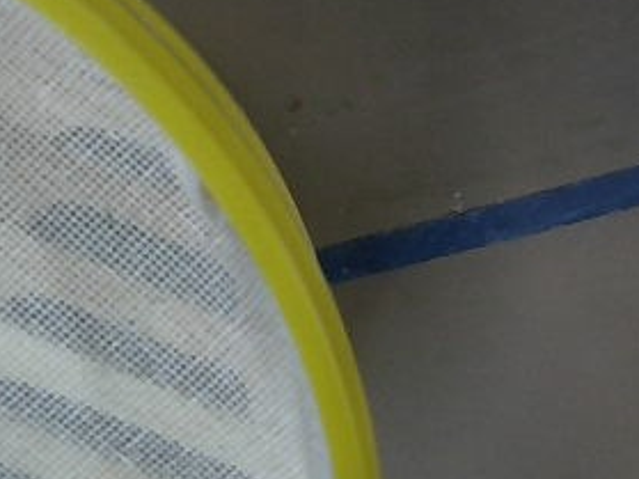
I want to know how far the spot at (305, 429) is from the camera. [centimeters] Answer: 16.8
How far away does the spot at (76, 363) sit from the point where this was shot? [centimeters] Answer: 18.0
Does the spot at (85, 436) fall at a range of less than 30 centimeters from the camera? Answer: yes
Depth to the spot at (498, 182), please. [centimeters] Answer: 26.1
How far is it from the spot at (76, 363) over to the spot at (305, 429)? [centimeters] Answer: 4.2
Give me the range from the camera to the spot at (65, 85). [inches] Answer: 6.2
